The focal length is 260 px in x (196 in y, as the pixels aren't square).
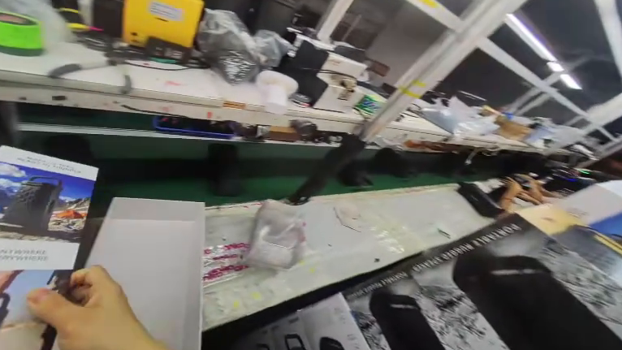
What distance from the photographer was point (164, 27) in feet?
1.32

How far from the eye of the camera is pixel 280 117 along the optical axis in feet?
1.72

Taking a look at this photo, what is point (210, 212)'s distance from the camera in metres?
0.73

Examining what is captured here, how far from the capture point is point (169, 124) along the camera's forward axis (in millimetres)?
933

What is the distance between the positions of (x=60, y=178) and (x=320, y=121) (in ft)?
1.57

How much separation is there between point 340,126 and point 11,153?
0.59 m

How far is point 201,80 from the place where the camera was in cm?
44.5

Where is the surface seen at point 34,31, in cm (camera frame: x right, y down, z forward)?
(-35.6, -24.4, 25.3)

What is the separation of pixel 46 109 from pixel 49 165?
31.49 inches

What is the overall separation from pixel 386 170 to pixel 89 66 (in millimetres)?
1474

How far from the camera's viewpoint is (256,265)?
66.9 centimetres

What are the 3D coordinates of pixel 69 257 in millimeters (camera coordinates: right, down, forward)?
(-274, 125, 274)

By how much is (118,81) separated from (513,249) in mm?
552

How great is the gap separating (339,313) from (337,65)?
67.1 cm

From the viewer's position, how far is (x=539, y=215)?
34.9 cm

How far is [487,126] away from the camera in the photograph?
3.710ft

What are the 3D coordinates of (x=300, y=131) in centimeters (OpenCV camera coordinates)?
(-2.6, -13.4, 58.5)

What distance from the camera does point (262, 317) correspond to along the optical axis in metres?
0.80
